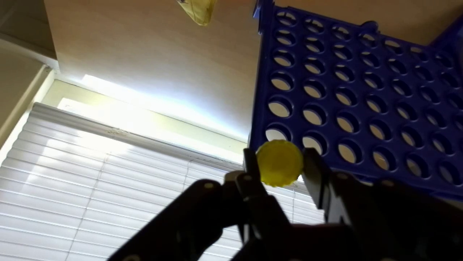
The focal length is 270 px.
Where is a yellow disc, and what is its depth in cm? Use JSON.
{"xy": [279, 166], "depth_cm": 15.7}
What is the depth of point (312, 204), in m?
0.795
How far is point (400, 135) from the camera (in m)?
0.263
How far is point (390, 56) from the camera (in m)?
0.316
